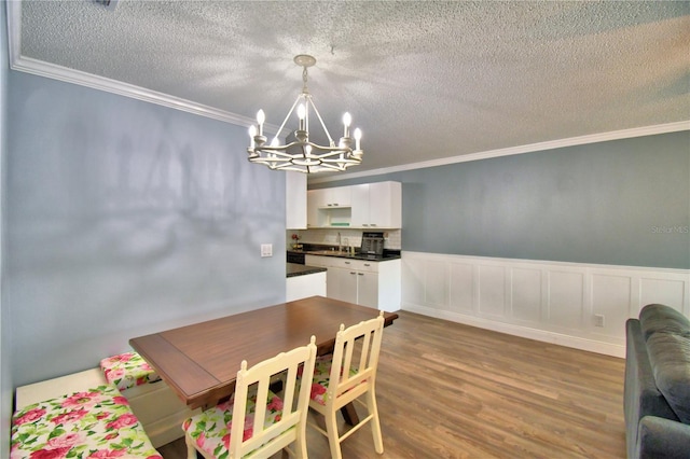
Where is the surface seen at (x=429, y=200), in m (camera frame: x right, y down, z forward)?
(1.28, -0.43, 4.63)

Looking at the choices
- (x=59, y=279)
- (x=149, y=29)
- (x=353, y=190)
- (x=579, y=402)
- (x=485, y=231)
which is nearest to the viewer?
(x=149, y=29)

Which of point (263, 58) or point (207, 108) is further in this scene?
point (207, 108)

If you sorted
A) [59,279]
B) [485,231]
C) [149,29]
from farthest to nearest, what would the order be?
1. [485,231]
2. [59,279]
3. [149,29]

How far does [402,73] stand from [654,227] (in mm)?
3049

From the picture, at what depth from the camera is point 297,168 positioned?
2170 mm

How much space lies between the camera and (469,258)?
421cm

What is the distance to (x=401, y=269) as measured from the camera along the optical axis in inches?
194

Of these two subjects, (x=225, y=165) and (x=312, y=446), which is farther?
(x=225, y=165)

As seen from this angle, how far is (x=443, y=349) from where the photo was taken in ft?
11.2

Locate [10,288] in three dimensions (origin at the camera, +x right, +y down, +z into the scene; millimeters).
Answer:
(-1932, 339, 1763)

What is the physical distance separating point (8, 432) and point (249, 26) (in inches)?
82.7

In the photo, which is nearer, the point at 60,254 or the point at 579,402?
the point at 60,254

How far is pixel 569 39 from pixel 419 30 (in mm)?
805

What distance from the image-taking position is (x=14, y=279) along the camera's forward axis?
5.88 ft

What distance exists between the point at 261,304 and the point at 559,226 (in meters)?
3.43

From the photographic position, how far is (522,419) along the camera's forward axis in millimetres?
2201

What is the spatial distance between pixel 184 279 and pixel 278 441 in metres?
1.54

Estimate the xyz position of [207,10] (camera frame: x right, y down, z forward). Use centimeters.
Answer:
(-62, -99, 138)

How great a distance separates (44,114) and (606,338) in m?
5.18

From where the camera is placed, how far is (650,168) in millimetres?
3021

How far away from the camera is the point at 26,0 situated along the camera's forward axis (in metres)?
1.32

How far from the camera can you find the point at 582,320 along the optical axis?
3373 millimetres
